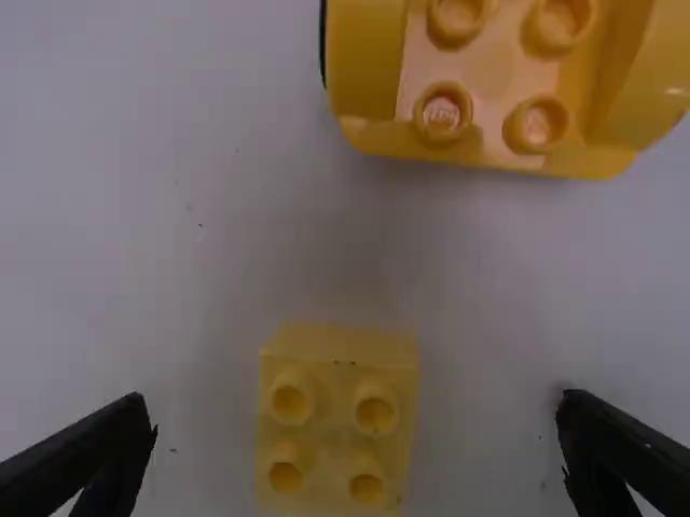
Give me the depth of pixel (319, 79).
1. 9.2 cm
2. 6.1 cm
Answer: 1. 9.2 cm
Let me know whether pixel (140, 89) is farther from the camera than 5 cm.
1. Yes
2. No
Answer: 1. Yes
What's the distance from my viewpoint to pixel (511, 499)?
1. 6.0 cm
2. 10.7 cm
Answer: 2. 10.7 cm
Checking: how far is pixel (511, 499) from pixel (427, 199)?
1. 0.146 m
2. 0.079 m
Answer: 2. 0.079 m
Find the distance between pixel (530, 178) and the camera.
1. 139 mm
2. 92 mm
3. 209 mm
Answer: 2. 92 mm
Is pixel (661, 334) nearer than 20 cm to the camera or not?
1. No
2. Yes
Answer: 2. Yes
